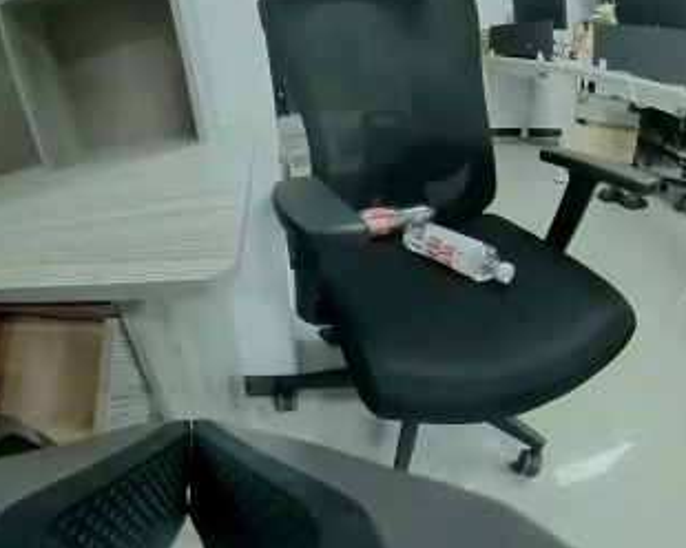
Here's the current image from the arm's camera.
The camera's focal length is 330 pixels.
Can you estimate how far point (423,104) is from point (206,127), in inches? 20.6 inches
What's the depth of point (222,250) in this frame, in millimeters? 153 millimeters
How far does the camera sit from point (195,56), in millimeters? 354 millimeters
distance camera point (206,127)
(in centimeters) 38.1 centimeters
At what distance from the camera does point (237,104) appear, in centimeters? 48.0 centimeters
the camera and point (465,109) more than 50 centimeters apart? Yes
